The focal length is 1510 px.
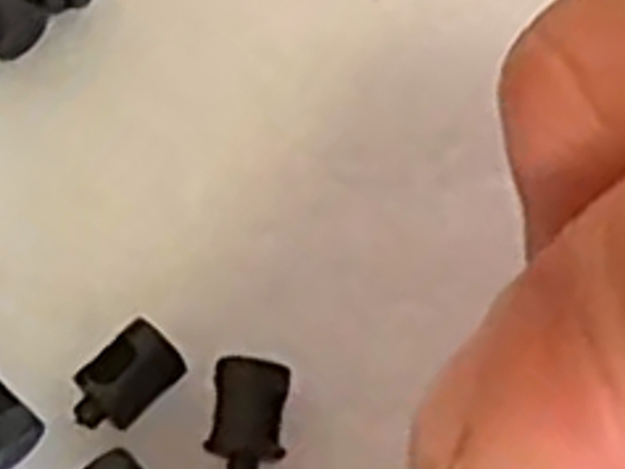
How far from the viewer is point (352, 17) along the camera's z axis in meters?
0.214

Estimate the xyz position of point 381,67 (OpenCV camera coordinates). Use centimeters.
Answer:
(0.9, -2.3, 21.1)

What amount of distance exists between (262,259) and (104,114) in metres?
0.031

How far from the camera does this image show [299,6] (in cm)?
21.4

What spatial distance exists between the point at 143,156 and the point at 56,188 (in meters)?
0.013

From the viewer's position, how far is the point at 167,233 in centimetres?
20.2

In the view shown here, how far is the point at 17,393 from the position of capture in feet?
0.624

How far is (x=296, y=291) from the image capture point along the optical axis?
0.652ft

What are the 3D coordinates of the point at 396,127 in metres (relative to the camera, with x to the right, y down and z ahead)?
(0.011, -0.015, 0.208)

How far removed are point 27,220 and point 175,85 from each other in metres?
0.028

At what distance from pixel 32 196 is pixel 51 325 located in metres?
0.020

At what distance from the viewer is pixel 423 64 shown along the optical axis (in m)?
0.210

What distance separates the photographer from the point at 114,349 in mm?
191

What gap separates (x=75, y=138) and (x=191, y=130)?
0.053 ft

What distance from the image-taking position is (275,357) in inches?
7.63

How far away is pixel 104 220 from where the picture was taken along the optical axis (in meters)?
0.203

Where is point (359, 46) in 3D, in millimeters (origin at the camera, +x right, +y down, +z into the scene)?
(7, -26, 212)

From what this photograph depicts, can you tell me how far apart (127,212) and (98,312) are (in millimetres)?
15
